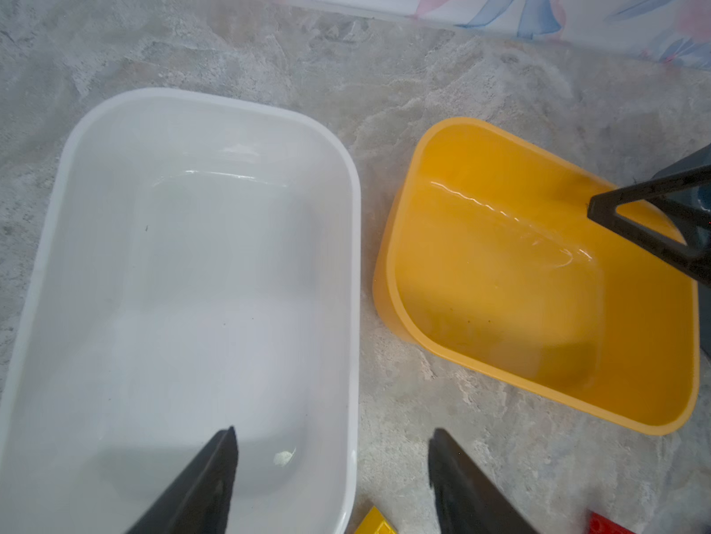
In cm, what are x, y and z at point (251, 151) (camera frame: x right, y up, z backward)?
(-7.8, 8.0, -21.7)

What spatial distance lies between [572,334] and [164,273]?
346 mm

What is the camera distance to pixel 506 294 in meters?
0.278

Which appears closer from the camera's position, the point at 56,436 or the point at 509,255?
the point at 56,436

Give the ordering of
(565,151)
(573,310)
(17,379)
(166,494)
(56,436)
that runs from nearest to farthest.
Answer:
1. (166,494)
2. (17,379)
3. (56,436)
4. (573,310)
5. (565,151)

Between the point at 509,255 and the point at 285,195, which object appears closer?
the point at 285,195

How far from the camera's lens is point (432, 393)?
242 mm

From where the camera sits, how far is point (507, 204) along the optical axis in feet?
0.959

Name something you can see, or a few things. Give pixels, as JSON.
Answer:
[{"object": "white tub", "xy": [199, 99]}]

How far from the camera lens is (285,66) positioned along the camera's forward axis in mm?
272

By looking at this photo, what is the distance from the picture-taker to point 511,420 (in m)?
0.257

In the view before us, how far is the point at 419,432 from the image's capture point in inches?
9.15

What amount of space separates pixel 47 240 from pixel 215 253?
0.093 m

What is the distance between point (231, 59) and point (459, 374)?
319 mm

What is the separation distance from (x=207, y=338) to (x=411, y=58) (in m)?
0.314

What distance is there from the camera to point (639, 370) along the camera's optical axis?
251 mm

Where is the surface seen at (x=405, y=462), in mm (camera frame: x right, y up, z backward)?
(36, -137, -225)

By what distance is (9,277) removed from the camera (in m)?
0.180
